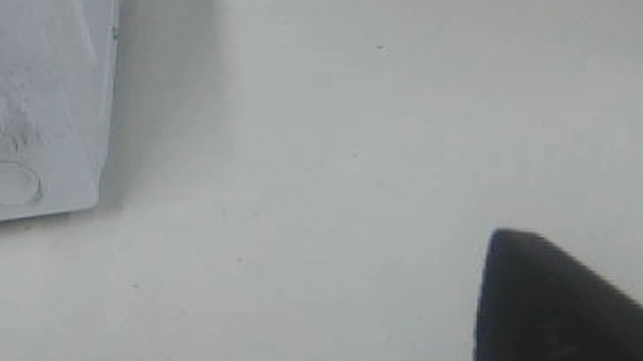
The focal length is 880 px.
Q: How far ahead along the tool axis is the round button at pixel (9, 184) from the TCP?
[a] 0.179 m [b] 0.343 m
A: b
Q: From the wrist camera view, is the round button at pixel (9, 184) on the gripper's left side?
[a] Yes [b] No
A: a
